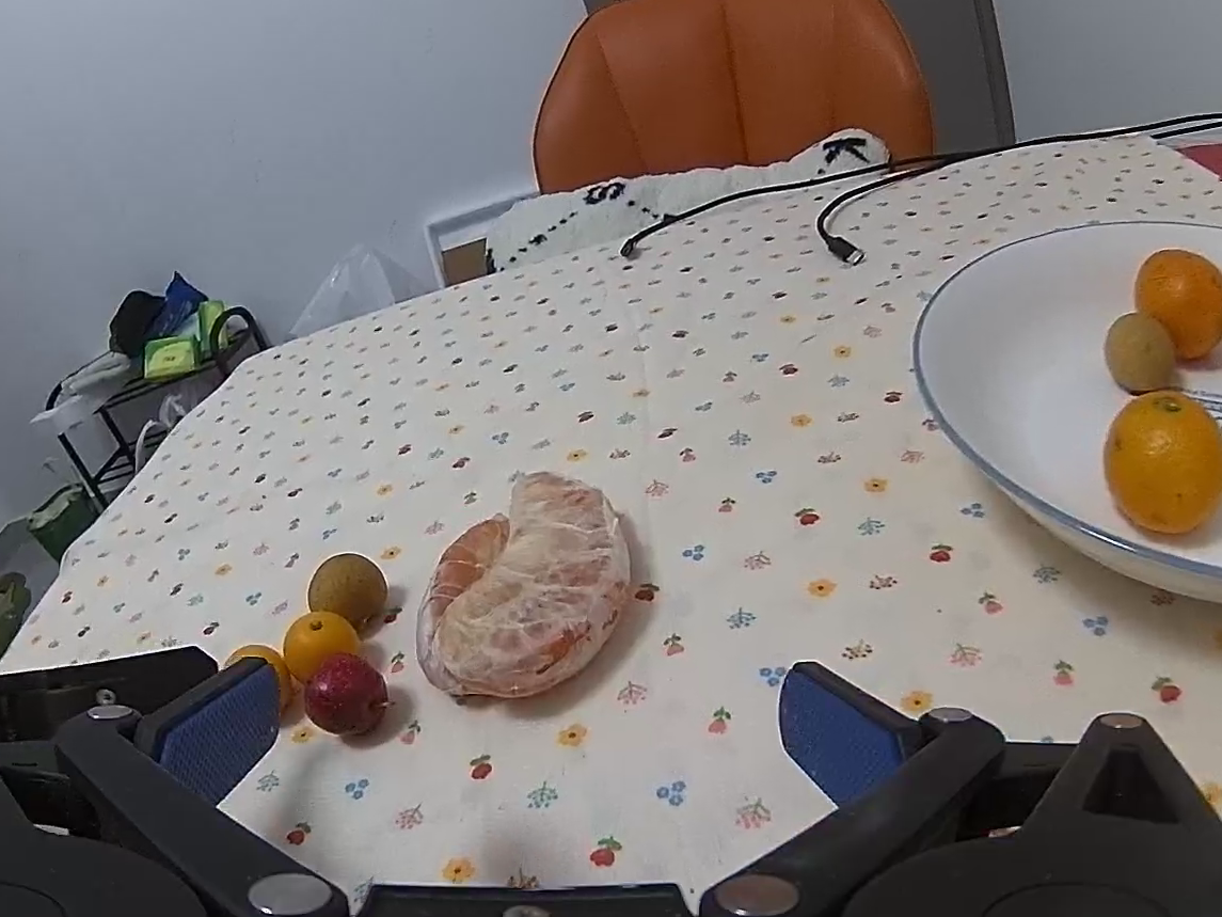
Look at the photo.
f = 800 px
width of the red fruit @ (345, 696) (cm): 2
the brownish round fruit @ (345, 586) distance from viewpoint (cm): 26
